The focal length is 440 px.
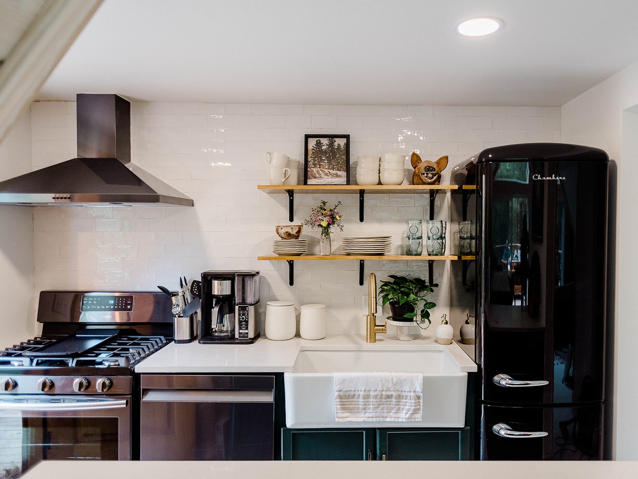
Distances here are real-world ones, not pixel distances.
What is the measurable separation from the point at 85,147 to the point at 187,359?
1.38m

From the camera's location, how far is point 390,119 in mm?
2744

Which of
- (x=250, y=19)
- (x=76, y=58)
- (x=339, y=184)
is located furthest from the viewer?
(x=339, y=184)

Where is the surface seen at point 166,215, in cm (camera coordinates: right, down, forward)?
(-94, -15, 275)

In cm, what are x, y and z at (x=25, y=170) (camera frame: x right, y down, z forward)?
(-176, -41, 266)

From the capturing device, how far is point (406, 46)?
187cm

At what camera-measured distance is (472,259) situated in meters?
2.28

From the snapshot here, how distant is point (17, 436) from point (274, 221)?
1.67 m

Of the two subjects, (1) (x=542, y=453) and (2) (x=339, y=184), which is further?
(2) (x=339, y=184)

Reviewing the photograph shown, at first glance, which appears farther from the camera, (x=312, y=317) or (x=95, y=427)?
(x=312, y=317)

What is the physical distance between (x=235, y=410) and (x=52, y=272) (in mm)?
1541

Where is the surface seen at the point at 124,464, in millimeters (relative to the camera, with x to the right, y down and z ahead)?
(-420, 486, 960)

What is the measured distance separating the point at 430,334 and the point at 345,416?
0.96 meters

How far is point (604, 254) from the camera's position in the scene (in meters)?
2.11

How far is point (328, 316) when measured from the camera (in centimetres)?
279

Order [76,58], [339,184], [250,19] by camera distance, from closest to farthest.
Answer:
[250,19], [76,58], [339,184]

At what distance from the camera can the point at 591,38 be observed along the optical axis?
1777 millimetres

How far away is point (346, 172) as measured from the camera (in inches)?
104

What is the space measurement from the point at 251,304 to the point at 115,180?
3.24 feet

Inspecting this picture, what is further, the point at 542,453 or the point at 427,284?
the point at 427,284

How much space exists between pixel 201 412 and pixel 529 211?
5.93ft

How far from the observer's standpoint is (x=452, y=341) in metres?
2.60

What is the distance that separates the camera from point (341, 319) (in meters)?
2.79
